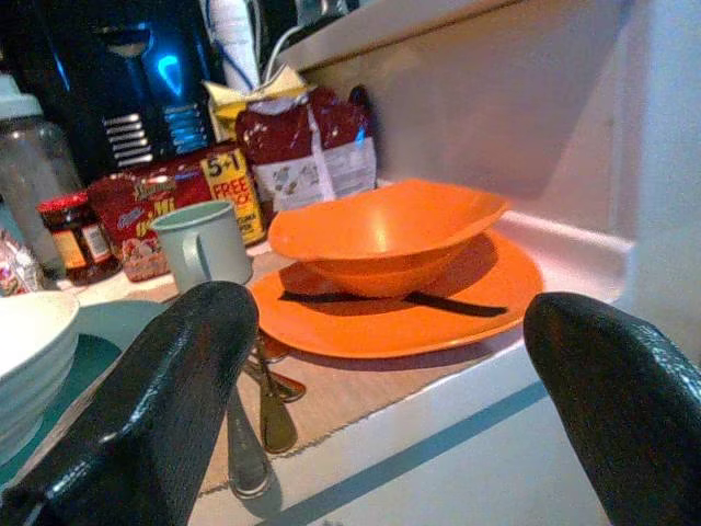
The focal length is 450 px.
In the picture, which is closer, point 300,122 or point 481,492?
point 481,492

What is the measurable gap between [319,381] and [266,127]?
0.352 m

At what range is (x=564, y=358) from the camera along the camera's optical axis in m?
0.086

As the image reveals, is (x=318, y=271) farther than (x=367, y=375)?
Yes

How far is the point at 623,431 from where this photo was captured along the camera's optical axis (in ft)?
0.227

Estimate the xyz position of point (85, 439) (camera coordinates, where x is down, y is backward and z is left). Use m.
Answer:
(0.022, -0.055, 0.033)

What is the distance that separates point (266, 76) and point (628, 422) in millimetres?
779

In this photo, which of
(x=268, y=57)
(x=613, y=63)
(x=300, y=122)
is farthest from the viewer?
(x=268, y=57)

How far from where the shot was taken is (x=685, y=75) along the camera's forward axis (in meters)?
0.260

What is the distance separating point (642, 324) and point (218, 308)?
0.073m

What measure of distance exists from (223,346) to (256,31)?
31.49 inches

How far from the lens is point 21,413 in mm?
231

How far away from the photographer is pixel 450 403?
265mm

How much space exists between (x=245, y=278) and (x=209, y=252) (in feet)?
0.166

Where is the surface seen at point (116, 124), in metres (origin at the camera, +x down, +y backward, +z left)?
(-0.203, -0.644, 0.346)

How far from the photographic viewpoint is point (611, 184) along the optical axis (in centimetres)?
29.6

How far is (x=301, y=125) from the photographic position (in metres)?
0.526

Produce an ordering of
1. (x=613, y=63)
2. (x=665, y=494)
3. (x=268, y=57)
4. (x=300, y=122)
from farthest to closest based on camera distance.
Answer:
1. (x=268, y=57)
2. (x=300, y=122)
3. (x=613, y=63)
4. (x=665, y=494)

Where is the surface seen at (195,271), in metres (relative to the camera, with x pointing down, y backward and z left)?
(0.007, -0.397, 0.142)

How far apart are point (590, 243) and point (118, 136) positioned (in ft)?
2.082

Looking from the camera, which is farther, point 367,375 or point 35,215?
point 35,215

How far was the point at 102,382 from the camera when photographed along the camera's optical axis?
6.3 cm

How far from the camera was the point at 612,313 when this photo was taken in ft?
0.257
